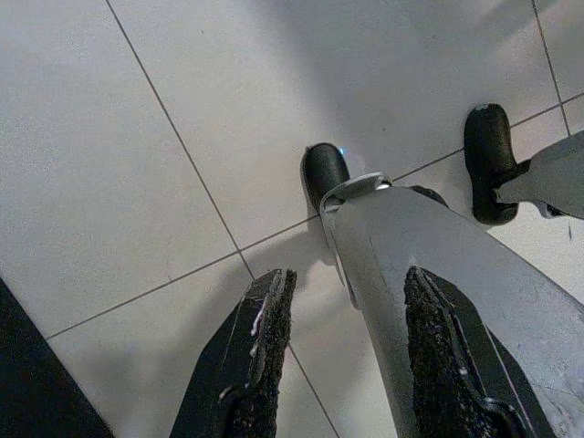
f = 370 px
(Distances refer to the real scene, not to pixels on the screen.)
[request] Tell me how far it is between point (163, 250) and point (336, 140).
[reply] 33.2 centimetres
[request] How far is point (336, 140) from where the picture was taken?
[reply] 59.5 centimetres
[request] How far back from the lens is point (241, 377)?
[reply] 7.5 centimetres
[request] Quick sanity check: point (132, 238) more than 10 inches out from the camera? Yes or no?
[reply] Yes
